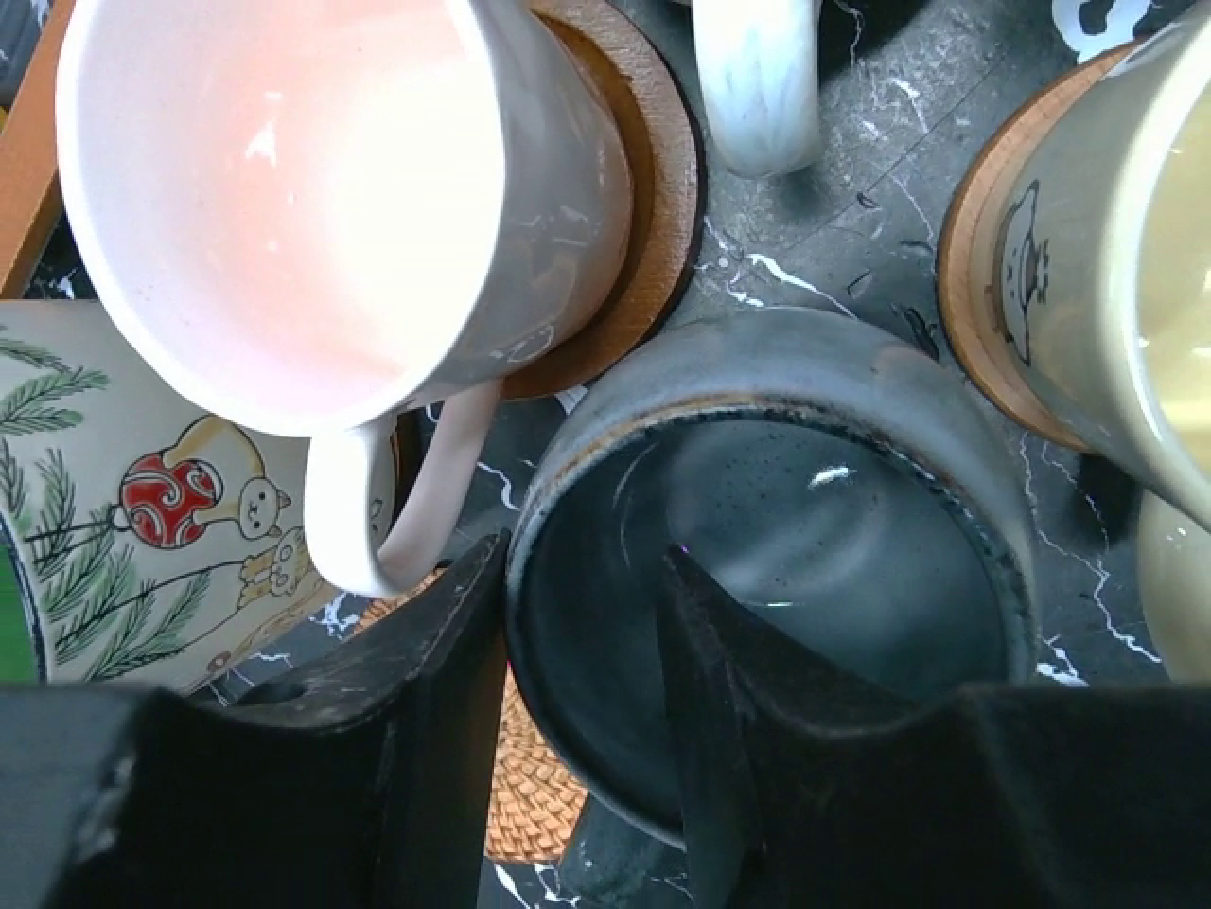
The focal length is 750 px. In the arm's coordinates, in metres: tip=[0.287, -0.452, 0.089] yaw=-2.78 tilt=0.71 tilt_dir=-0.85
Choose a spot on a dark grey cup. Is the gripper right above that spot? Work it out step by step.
Dark grey cup: at (791, 445)
Spot straight below the gripper: (582, 554)
Offset right in the image ≈ 0.038 m
Offset up in the image ≈ 0.020 m
Image right, in the arm's axes = (cos(yaw), sin(yaw)) = (cos(-2.78), sin(-2.78)) = (-0.935, -0.354)
Image up, in the arm's axes = (-sin(yaw), cos(yaw)) = (0.354, -0.935)
Move = offset right * image right + offset up * image up = 0.038 * (-0.935, -0.354) + 0.020 * (0.354, -0.935) = (-0.028, -0.032) m
New position = tip + move = (0.287, -0.452) + (-0.028, -0.032) = (0.259, -0.484) m
Length of the move = sqrt((-0.028)^2 + (-0.032)^2) = 0.043 m
Lined up (within 0.02 m)? 0.043 >= 0.02, so no
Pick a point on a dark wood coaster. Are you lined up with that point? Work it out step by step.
Dark wood coaster: at (602, 38)
Spot straight below the gripper: (582, 554)
Offset right in the image ≈ -0.012 m, ignoring height (the point only appears right of the landing spot because of the viewpoint)
Offset up in the image ≈ 0.112 m
Image right, in the arm's axes = (cos(yaw), sin(yaw)) = (cos(-2.78), sin(-2.78)) = (-0.935, -0.354)
Image up, in the arm's axes = (-sin(yaw), cos(yaw)) = (0.354, -0.935)
Move = offset right * image right + offset up * image up = -0.012 * (-0.935, -0.354) + 0.112 * (0.354, -0.935) = (0.051, -0.100) m
New position = tip + move = (0.287, -0.452) + (0.051, -0.100) = (0.338, -0.552) m
Length of the move = sqrt(0.051^2 + (-0.100)^2) = 0.112 m
Lined up (within 0.02 m)? 0.112 >= 0.02, so no
